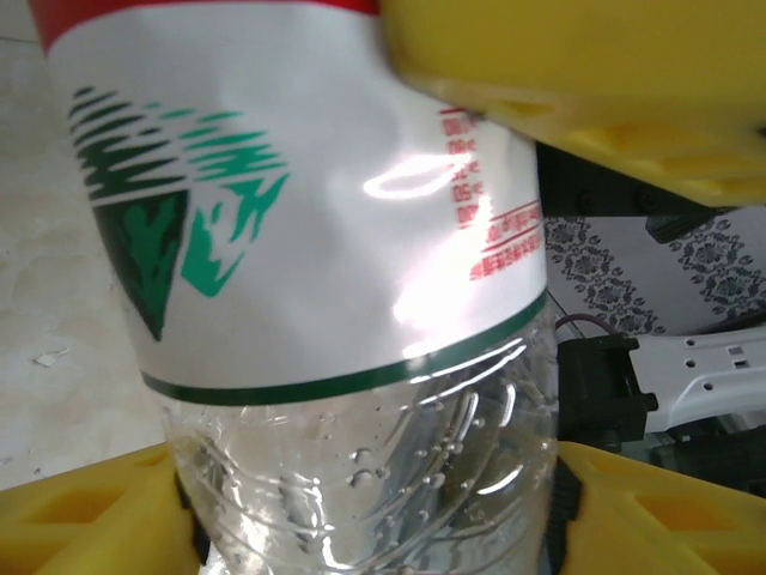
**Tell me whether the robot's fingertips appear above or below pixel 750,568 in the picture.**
above

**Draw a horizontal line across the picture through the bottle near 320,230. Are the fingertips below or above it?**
below

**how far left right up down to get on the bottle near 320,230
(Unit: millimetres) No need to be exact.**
left: 7 / up: 55

